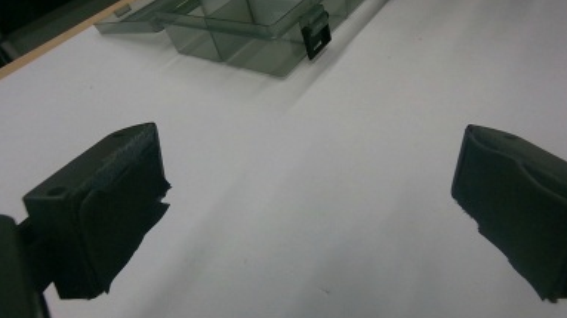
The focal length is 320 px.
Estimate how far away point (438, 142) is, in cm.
16.9
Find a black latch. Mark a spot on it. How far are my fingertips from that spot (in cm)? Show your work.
Where the fingertips would meet: at (315, 156), depth ≈ 11.2 cm
Black latch: at (314, 21), depth ≈ 22.4 cm
Forward = object depth - fingertip depth = 22.4 - 11.2 = 11.2 cm
Right of the fingertips ≈ 0.9 cm
Down from the fingertips ≈ -9.3 cm
Distance = √(forward² + right² + down²) = √(11.2² + 0.9² + (-9.3)²) = 14.6 cm
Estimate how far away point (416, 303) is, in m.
0.119
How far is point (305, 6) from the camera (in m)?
0.220
